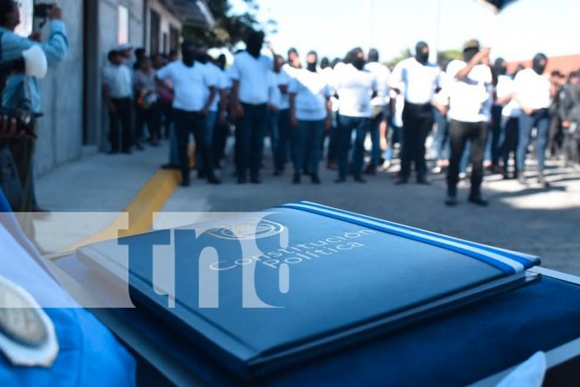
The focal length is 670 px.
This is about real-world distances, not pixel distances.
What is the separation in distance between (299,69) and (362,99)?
103 centimetres

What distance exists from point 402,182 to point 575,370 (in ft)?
27.0

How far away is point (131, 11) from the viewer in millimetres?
14344

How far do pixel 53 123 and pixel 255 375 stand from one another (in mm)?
8384

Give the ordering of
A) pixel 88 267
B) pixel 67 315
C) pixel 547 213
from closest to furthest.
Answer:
pixel 67 315 < pixel 88 267 < pixel 547 213

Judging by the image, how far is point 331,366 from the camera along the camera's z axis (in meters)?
1.20

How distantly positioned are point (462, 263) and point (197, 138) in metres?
7.30

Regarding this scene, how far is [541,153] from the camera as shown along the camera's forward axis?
9.77m

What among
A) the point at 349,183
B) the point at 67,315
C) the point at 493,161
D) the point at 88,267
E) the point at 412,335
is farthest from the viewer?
the point at 493,161

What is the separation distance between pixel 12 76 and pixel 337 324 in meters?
4.01

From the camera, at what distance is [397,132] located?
13.4 m

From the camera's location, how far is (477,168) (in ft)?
25.1

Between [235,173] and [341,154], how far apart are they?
1.56 meters

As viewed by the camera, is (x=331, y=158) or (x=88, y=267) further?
(x=331, y=158)

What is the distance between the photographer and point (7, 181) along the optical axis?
12.0 feet

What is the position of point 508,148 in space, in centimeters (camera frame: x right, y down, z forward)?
(343, -70, 1053)

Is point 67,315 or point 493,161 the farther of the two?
point 493,161

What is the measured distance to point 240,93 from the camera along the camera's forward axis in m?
8.57

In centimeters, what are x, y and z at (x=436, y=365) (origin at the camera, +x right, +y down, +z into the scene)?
(27, 32, 124)

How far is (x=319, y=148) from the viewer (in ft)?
30.9

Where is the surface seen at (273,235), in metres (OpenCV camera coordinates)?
(-0.04, 0.11, 1.75)

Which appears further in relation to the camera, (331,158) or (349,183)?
(331,158)

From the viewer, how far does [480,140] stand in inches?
295
